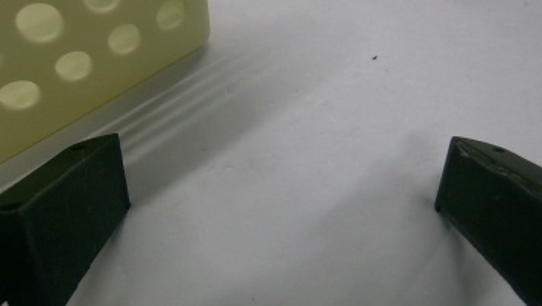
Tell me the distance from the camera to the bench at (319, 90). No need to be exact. 11 cm.
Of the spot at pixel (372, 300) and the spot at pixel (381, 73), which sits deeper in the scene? The spot at pixel (381, 73).
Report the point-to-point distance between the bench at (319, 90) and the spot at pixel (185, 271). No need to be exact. 7 cm.
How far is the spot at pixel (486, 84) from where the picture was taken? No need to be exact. 12 cm.
